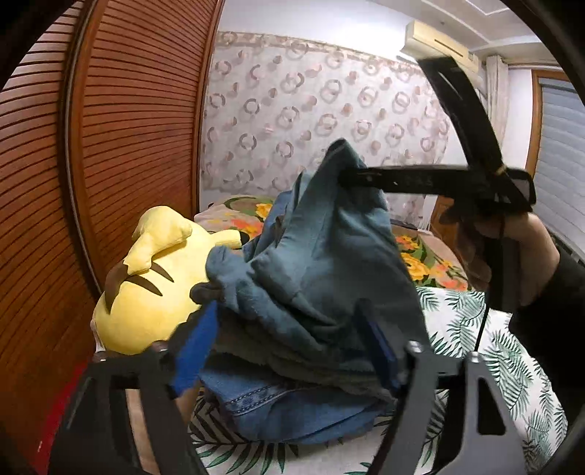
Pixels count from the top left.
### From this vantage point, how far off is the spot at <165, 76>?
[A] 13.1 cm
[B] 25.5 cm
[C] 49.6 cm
C

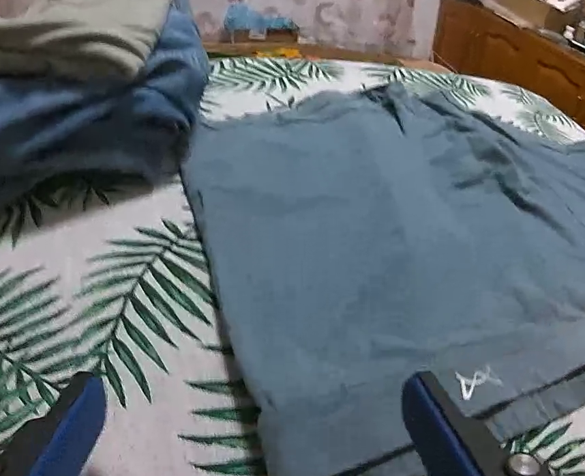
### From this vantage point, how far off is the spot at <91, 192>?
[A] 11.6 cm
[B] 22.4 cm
B

